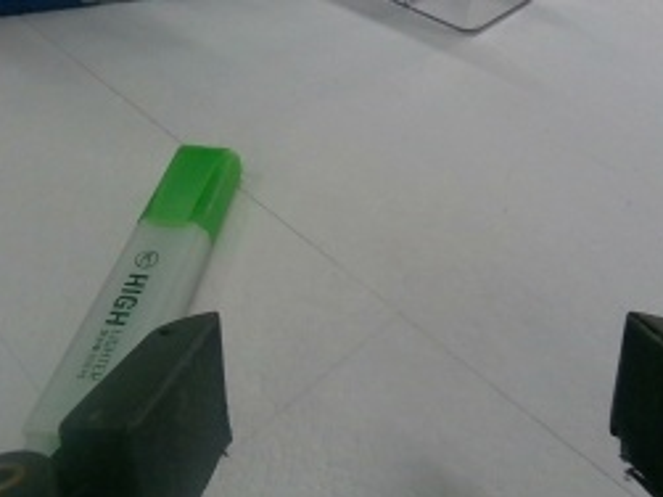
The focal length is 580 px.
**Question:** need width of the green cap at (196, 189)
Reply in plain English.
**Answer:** Looks like 23mm.

